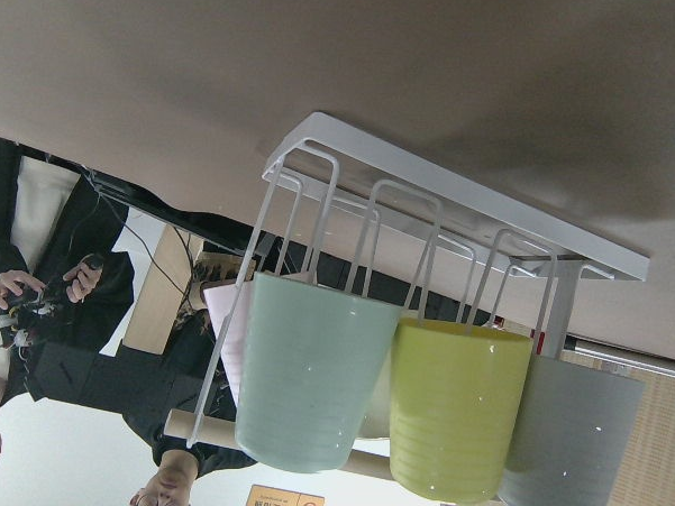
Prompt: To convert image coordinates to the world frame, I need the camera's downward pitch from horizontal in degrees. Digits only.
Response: 7

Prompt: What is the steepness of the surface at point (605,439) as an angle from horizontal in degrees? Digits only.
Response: 82

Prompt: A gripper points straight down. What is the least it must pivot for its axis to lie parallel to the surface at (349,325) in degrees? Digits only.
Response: 11

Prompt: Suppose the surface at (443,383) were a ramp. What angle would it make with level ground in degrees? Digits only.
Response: 74

